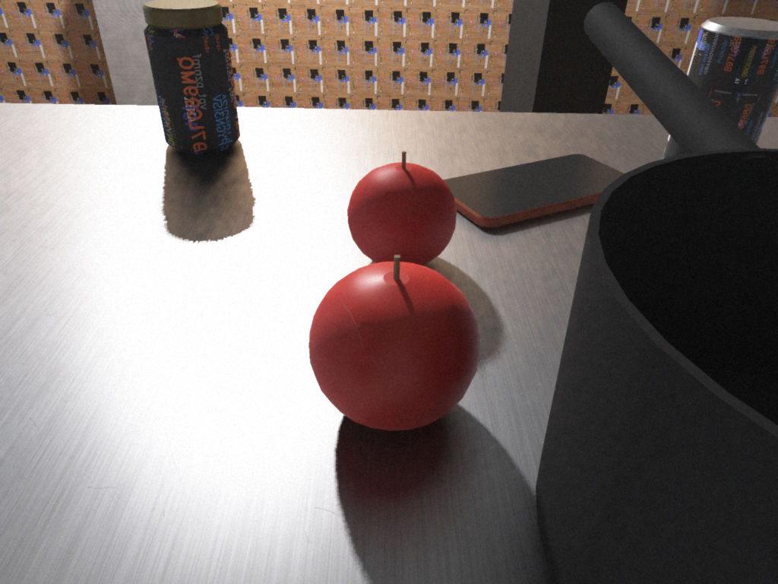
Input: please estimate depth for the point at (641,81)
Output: 297 millimetres
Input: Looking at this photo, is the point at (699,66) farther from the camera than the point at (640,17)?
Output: No
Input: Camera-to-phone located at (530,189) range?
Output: 459 millimetres
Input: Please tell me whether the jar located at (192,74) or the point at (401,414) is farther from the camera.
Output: The jar located at (192,74)
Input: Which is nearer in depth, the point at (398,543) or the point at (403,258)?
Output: The point at (398,543)
